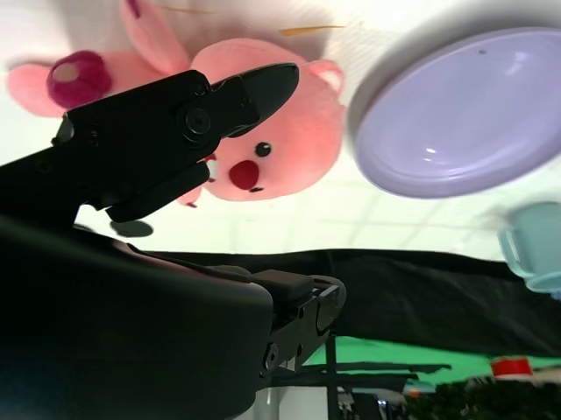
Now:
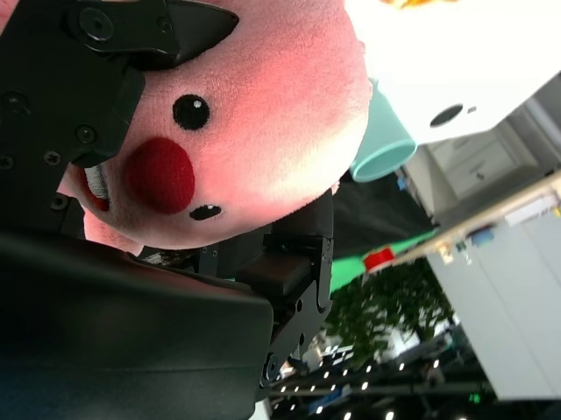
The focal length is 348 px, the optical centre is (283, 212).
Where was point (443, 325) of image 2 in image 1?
out of view
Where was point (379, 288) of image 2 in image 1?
[485, 400]
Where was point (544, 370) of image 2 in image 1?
out of view
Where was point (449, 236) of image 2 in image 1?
out of view
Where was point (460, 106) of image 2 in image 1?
out of view
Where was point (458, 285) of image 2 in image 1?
out of view
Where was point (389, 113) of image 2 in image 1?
out of view
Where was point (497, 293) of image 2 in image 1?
out of view
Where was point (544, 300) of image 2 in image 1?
out of view
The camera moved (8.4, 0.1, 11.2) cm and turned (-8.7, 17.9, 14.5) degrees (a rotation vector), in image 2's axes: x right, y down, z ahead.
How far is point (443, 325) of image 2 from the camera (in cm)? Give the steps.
Same point in image 1: out of view, so can't triangulate
Depth ≈ 422.0 cm
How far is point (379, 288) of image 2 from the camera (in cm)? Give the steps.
Same point in image 1: (485, 400)
Lens distortion: small
With the camera's turn undone = (485, 400) rotated by (8.7, -17.9, -14.5) degrees = (379, 285)
Parallax in y = 285 - 288 = -3 px, too small to triangulate
Depth ≈ 449.9 cm
